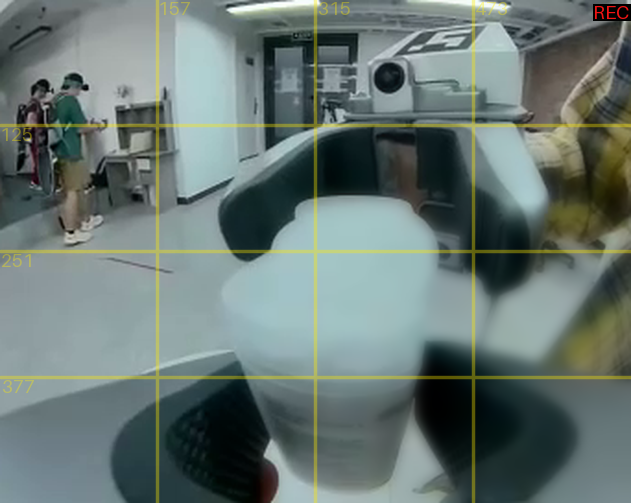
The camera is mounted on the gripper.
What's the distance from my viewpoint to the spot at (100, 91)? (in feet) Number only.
9.1

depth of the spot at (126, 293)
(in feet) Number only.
5.6

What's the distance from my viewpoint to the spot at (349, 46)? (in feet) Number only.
13.5

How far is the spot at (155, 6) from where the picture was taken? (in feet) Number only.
7.4

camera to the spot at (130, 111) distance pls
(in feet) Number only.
9.2

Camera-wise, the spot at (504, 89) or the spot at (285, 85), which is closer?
spot at (504, 89)

